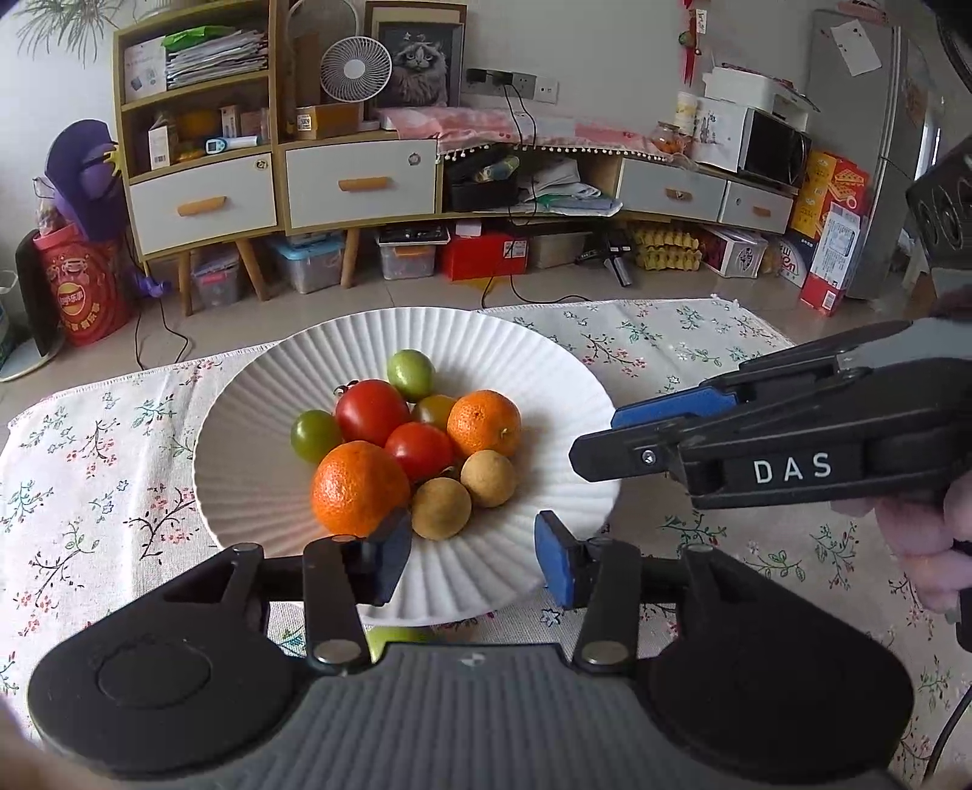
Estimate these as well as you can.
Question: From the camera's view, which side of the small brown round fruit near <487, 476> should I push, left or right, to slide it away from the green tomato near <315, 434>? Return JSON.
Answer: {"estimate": "left"}

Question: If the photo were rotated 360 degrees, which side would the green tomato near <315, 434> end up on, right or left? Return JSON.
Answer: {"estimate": "left"}

